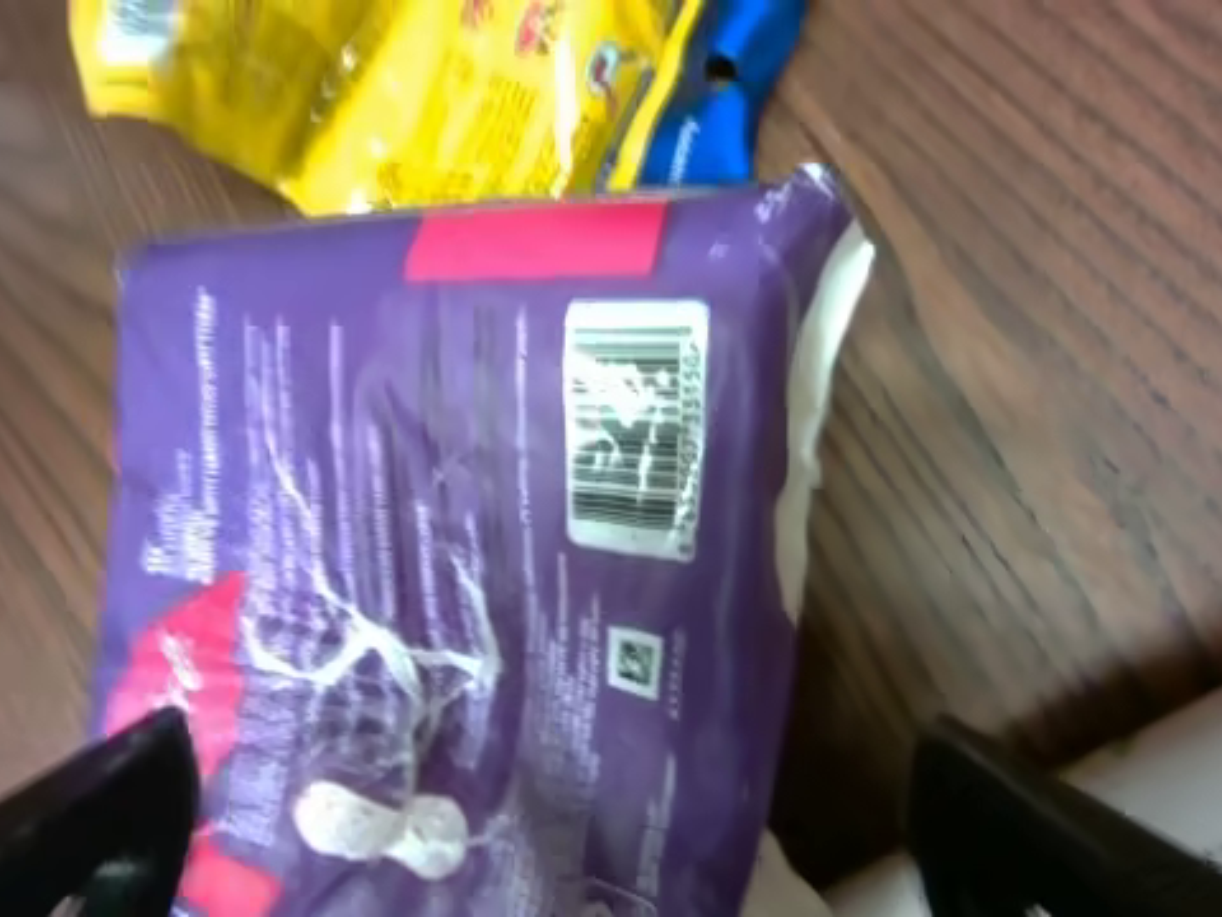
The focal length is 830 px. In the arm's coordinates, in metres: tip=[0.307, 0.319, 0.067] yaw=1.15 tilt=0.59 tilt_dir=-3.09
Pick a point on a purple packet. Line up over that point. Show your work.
Purple packet: pixel (467, 429)
Spot straight below the gripper: (583, 724)
Error right in the image ≈ -0.016 m
Error up in the image ≈ 0.040 m
Image right, in the arm's axes = (cos(yaw), sin(yaw)) = (cos(1.15), sin(1.15)) = (0.408, 0.913)
Image up, in the arm's axes = (-sin(yaw), cos(yaw)) = (-0.913, 0.408)
Move = error right × image right + error up × image up = -0.016 × (0.408, 0.913) + 0.040 × (-0.913, 0.408) = (-0.043, 0.002) m
Goal = tip + move = (0.307, 0.319) + (-0.043, 0.002) = (0.264, 0.321) m
Length of the move = √((-0.043)² + 0.002²) = 0.043 m
Lined up already (within 0.02 m)? 0.043 ≥ 0.02, so no
